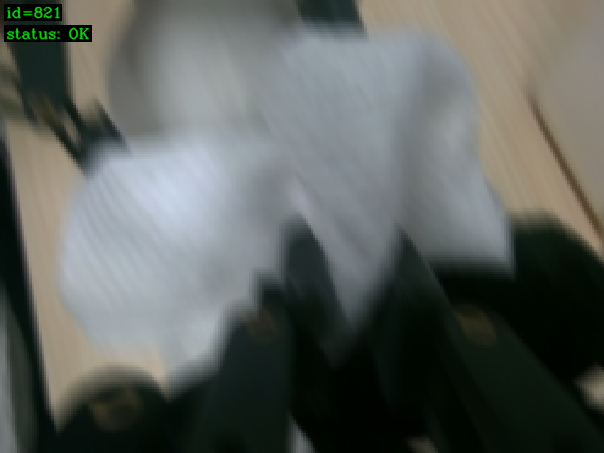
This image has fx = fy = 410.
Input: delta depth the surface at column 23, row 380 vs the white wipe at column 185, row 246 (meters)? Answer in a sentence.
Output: The gap is 0.208 m.
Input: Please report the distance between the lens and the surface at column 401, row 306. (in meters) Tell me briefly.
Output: 0.072 m, roughly.
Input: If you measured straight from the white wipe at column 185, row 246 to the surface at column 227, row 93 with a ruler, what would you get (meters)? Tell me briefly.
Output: Straight line: 0.043 m.
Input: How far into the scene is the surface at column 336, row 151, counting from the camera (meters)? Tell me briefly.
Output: Approximately 0.074 m.
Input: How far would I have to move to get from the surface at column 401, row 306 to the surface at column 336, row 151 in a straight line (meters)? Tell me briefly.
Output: About 0.030 m, straight-line.
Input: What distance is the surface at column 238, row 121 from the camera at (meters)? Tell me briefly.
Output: Maybe 0.109 m.
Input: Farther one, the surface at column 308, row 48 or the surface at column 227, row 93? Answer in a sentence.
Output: The surface at column 227, row 93 is deeper.
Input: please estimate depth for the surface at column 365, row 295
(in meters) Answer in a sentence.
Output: It's roughly 0.084 m from the lens.
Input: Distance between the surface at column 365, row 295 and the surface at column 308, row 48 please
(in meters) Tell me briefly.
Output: Looks like 0.048 m.
